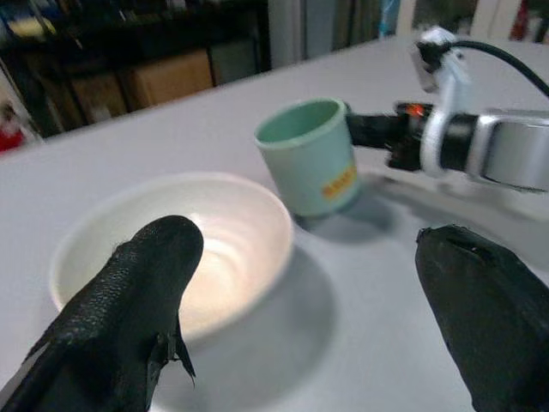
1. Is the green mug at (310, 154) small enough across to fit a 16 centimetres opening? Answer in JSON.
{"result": true}
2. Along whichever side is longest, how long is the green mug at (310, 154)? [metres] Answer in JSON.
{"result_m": 0.107}
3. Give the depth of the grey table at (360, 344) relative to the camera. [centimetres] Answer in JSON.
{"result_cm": 23.4}
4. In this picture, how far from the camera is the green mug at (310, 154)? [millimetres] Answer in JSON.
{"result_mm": 282}
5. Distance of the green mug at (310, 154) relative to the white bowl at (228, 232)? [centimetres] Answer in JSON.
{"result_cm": 9.1}
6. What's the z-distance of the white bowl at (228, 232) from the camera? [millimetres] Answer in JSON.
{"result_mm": 288}
